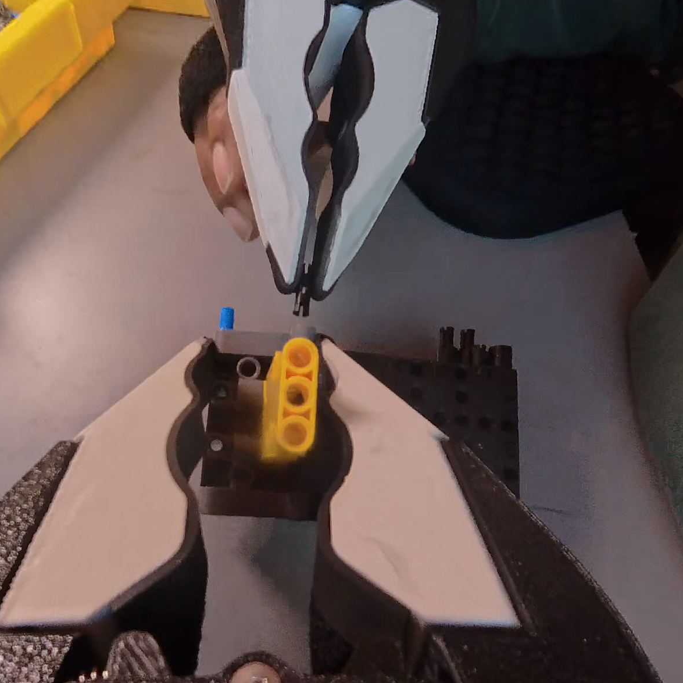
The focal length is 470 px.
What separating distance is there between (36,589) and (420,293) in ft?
0.683

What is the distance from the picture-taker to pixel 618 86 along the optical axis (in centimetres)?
32.4

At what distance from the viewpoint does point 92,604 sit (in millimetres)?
56

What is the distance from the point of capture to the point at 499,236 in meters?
0.267

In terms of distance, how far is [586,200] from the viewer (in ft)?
0.895

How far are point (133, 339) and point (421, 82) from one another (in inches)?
5.86

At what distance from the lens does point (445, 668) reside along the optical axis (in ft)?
0.194

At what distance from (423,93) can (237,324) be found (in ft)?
0.374

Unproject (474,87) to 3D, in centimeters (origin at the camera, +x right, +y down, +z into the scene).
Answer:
(7.1, -14.3, 30.7)

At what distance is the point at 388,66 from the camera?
163mm

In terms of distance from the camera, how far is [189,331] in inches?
8.27

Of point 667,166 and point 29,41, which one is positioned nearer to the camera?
point 29,41

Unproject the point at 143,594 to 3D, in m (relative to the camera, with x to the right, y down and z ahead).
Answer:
(-0.028, 0.036, 0.059)

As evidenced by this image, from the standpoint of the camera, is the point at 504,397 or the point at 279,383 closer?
the point at 279,383

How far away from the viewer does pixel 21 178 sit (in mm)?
249

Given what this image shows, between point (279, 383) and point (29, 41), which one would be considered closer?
point (279, 383)

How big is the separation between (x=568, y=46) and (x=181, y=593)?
1.182 ft
